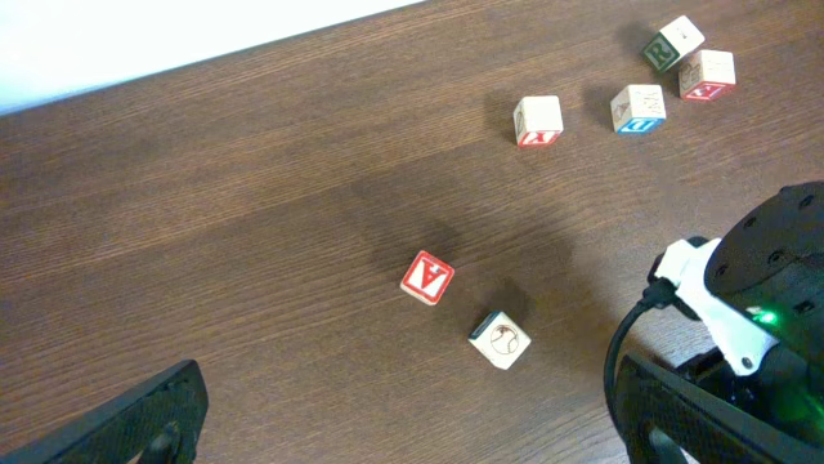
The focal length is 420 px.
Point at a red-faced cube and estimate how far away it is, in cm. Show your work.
Location: (428, 277)
Edge pixels: (417, 296), (438, 259)
Span in pixels = √((438 - 417)² + (296 - 259)²) = 43 px
Actual span ≈ 3.1 cm
Depth = focal length × actual span / span in pixels = 420 × 3.1 / 43 = 30.3 cm
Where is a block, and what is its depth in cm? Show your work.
Location: (498, 339)
Edge pixels: (482, 322), (517, 357)
Span in pixels = √((517 - 482)² + (357 - 322)²) = 49 px
Actual span ≈ 3.4 cm
Depth = focal length × actual span / span in pixels = 420 × 3.4 / 49 = 29.1 cm
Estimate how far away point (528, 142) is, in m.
0.365
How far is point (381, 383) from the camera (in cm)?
32.0
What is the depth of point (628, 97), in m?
0.356
